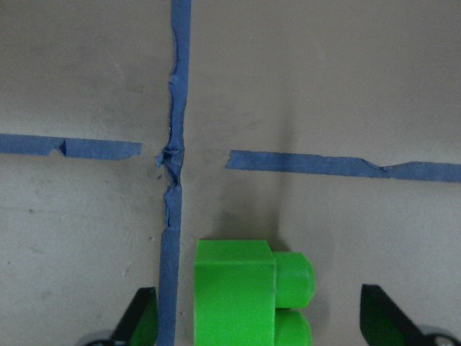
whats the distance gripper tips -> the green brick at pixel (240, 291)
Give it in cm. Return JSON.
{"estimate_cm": 1.2}
